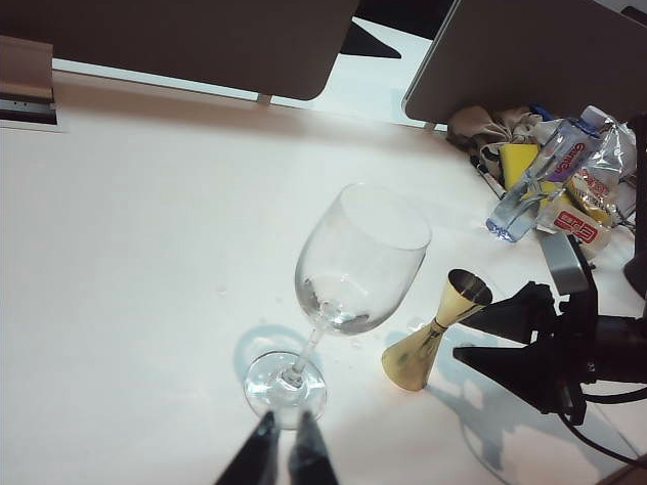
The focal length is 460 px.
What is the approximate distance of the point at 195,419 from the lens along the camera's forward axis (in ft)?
1.18

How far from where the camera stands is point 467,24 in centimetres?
83.6

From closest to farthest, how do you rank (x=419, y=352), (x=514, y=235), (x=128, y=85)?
1. (x=419, y=352)
2. (x=128, y=85)
3. (x=514, y=235)

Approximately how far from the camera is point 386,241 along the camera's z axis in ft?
1.00

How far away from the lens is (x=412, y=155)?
89.1 cm

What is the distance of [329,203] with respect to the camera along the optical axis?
65.6 centimetres

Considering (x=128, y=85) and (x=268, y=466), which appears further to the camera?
(x=128, y=85)

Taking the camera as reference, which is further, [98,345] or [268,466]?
[98,345]

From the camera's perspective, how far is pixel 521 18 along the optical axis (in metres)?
0.85

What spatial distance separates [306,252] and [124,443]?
0.19 m

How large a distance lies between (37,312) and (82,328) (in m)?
0.04

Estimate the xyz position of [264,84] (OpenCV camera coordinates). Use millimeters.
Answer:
(-97, -261, 770)

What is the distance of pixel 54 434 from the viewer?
0.32 metres

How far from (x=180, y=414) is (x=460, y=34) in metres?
0.80

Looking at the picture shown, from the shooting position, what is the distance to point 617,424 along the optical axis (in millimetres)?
533

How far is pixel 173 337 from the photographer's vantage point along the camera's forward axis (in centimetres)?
40.5

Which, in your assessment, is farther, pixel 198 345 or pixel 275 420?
pixel 198 345

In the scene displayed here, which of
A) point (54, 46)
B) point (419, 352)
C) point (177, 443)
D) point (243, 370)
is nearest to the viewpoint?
point (177, 443)

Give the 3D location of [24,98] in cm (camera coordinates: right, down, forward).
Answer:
(-36.4, -17.5, 57.4)

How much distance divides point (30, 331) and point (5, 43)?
1.285 ft

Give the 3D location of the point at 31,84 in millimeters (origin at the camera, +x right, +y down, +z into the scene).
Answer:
(-369, -200, 597)

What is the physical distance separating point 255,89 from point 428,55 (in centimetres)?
34.7

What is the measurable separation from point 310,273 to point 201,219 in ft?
0.88
